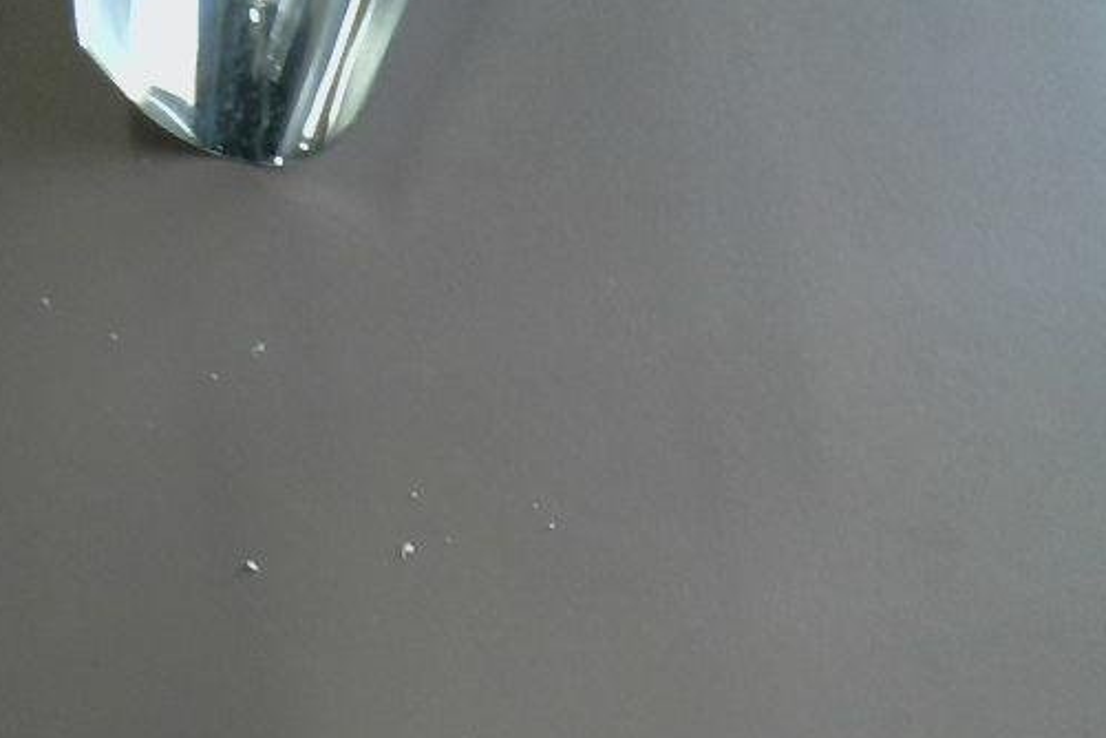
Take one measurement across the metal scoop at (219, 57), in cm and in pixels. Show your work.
Actual size ~ 6.8 cm
Edge pixels: (91, 57), (383, 57)
Size in pixels = 383 - 91 = 292 px
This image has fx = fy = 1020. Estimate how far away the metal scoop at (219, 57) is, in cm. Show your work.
Distance = focal length * actual size / size in pixels = 1020 * 6.8 / 292 = 23.8 cm
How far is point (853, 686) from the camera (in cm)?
27.7
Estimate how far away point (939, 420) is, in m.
0.28
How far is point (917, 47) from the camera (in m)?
0.28
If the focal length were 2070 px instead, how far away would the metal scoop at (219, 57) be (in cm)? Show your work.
Distance = focal length * actual size / size in pixels = 2070 * 6.8 / 292 = 48.2 cm
